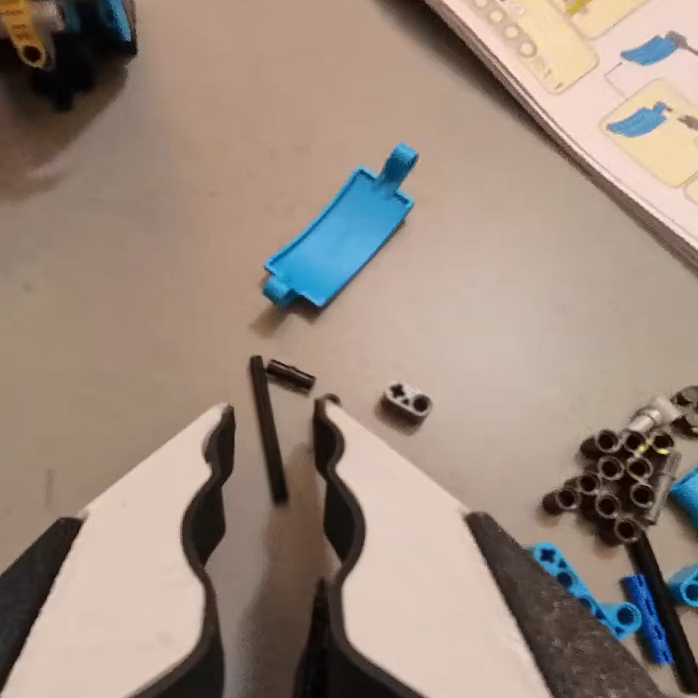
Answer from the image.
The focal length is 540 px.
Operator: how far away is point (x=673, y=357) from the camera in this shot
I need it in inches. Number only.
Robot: 7.5
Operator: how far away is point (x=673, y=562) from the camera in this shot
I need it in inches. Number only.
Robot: 6.3
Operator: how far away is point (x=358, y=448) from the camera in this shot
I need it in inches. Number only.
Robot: 4.4
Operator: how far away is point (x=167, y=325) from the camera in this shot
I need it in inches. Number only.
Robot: 7.0
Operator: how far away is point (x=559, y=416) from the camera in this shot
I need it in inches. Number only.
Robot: 7.0
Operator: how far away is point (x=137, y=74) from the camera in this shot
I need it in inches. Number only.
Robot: 8.8
